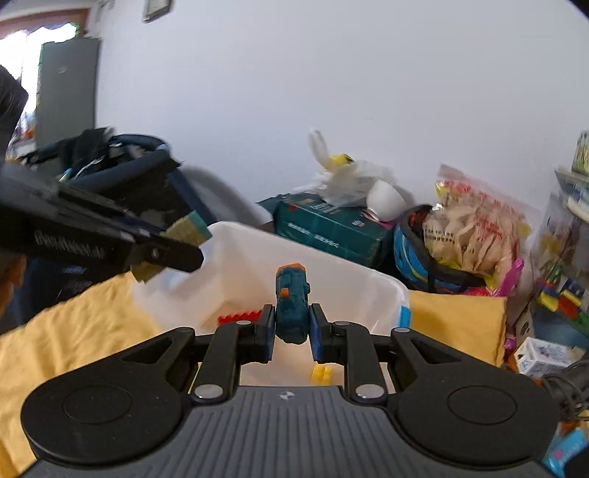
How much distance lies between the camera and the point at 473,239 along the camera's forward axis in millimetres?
407

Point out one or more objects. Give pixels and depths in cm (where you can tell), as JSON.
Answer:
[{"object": "bin", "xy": [353, 290], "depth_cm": 32.1}, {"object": "red brick", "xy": [239, 317]}, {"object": "yellow brick", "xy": [319, 373]}, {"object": "dark blue bag", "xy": [121, 172], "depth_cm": 51.0}]

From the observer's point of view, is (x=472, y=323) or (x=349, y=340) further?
(x=472, y=323)

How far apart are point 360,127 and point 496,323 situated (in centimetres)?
53.7

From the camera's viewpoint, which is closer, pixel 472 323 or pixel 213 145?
pixel 472 323

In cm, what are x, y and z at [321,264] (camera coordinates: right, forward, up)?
(3.8, 32.6, -2.3)

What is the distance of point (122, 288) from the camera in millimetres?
389

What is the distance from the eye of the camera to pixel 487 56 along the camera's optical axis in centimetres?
37.1

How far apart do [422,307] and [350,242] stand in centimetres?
20.8

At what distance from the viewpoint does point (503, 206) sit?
1.437 feet

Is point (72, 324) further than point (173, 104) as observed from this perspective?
No

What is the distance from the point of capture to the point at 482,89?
1.362 ft

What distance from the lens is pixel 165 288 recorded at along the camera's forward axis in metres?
0.278

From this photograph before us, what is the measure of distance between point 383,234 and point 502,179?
319 millimetres

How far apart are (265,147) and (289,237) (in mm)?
358

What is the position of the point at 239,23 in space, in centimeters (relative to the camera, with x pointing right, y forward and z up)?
(-17.2, 69.5, 75.3)

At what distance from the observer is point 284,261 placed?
0.345 metres

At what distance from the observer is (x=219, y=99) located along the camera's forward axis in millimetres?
862
